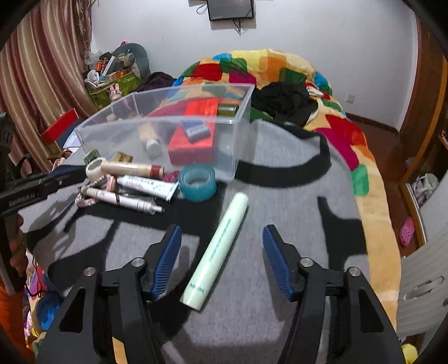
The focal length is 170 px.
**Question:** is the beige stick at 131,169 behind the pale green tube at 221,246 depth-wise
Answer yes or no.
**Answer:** Yes.

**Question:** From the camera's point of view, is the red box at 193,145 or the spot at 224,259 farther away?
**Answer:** The red box at 193,145.

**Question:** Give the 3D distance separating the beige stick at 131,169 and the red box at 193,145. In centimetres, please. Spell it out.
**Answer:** Eight centimetres.

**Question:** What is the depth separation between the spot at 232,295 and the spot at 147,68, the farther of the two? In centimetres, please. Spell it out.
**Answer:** One hundred twenty-nine centimetres.

